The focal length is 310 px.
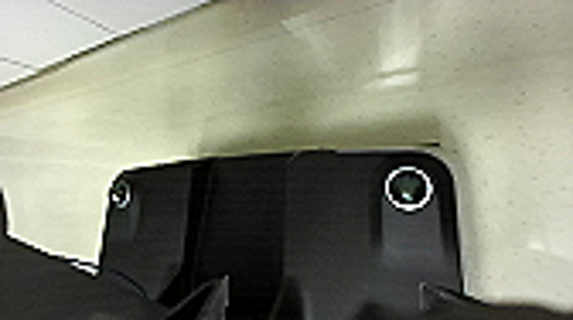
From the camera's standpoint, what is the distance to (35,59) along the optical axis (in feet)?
3.696

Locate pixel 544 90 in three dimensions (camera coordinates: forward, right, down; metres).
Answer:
(0.570, 0.479, -0.130)

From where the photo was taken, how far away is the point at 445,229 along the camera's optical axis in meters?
0.366

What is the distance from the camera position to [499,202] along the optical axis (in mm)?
576

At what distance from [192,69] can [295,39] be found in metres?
0.345

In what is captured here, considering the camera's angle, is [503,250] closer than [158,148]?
Yes

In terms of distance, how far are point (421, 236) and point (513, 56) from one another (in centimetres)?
46.4

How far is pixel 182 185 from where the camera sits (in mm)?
564

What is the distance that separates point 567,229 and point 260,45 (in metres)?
0.774

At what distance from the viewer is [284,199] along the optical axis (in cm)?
50.4

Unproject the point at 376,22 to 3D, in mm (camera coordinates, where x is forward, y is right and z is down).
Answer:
(720, 213, -323)

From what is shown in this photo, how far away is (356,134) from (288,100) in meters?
0.202

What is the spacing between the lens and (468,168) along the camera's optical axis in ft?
1.990

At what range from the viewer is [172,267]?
53.3cm

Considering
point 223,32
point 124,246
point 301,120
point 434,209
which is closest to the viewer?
point 434,209

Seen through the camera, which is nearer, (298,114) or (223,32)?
(298,114)

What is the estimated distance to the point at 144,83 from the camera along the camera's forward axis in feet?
3.439

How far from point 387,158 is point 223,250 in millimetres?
316

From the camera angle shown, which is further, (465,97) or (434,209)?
(465,97)

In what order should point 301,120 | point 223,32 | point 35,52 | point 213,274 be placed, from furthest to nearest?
1. point 35,52
2. point 223,32
3. point 301,120
4. point 213,274

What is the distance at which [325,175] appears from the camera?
438 millimetres

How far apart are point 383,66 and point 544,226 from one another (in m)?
0.437

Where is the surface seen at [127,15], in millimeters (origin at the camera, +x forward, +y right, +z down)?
(875, -448, -413)
